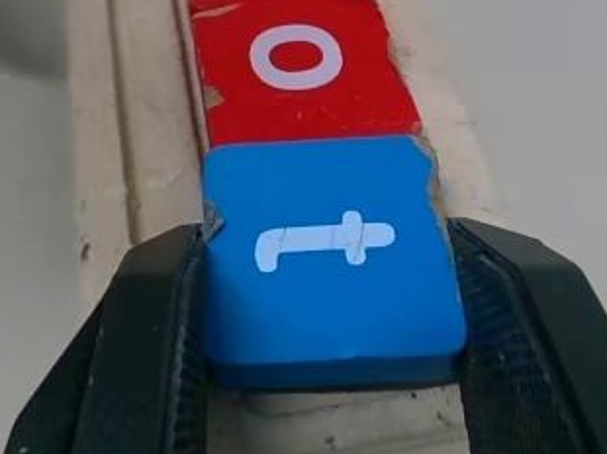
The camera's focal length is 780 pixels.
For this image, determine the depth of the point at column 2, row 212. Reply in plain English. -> 10.7 cm, roughly.
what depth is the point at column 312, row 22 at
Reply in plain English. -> Its depth is about 11.4 cm.
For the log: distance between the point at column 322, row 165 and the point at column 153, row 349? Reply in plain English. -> Somewhere around 3.7 cm.
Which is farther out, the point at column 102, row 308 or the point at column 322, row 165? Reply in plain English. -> The point at column 322, row 165 sits farther back.
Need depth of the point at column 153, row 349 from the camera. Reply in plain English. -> Somewhere near 6.8 cm.
